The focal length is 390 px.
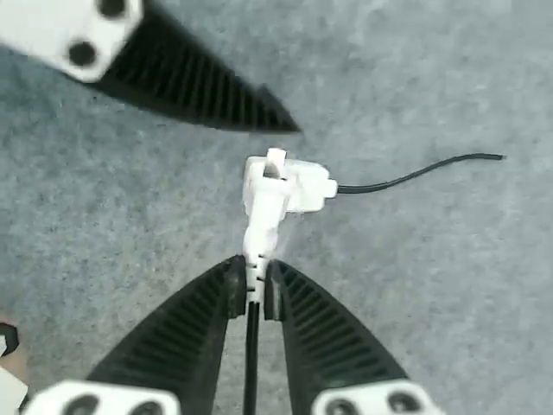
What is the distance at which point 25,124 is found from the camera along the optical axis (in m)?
0.21

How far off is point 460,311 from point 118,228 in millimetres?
268

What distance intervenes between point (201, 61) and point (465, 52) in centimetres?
21.7

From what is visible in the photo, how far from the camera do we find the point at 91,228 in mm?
237

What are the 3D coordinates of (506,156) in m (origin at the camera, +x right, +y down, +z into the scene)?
(0.160, -0.037, 0.282)

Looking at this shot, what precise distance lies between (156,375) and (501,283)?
31.6cm

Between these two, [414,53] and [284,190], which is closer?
[284,190]

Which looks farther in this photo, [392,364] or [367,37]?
[367,37]

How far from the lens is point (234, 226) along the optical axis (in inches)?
10.05

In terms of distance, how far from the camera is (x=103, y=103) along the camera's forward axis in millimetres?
217

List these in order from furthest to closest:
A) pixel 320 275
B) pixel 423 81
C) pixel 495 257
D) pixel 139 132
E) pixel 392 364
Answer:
1. pixel 495 257
2. pixel 320 275
3. pixel 423 81
4. pixel 139 132
5. pixel 392 364

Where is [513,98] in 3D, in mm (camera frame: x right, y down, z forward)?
(157, -75, 268)

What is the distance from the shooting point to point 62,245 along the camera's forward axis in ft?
0.78

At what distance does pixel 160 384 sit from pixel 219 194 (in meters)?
0.17

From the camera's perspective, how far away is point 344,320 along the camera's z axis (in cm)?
10.1

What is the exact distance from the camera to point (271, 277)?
124 mm

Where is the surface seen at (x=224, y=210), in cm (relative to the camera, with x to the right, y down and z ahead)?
(-3.9, 0.2, 25.1)

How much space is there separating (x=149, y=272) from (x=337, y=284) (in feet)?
0.43

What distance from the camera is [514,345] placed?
0.35 metres

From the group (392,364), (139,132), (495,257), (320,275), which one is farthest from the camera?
(495,257)

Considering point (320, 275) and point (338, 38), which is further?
point (320, 275)

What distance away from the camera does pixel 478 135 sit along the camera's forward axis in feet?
0.89

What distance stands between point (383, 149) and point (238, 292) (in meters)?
0.18
